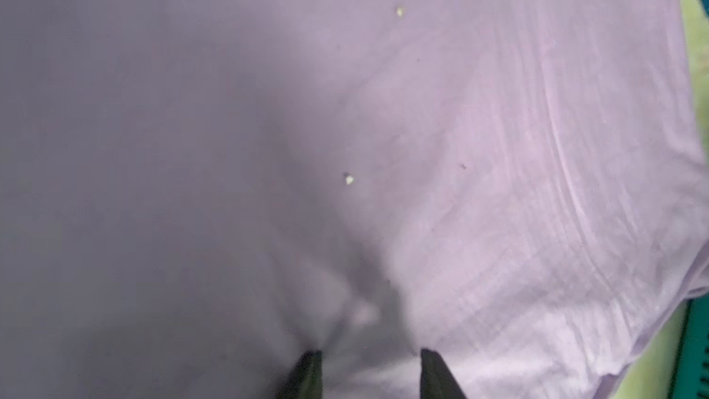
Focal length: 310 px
[request] In the tool frame, what's the up-or-down component of the offset to the lilac cloth @ (378,103) from the tool axis?
[reply] 6.6 centimetres up
[request] How much more must the gripper move forward for its fingers to be level with the lilac cloth @ (378,103)?
[reply] Roughly 3.6 centimetres
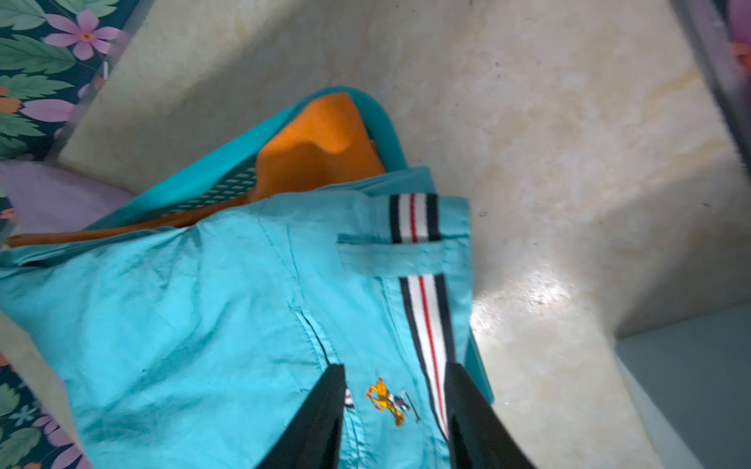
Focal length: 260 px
[request] In the tool frame, what's the up-or-down component of the offset to the striped waistband @ (426,317) from the tool axis?
[reply] 0.5 centimetres up
[request] How much more must the gripper move forward for its fingers to be level with the striped waistband @ (426,317)?
[reply] Roughly 2.5 centimetres
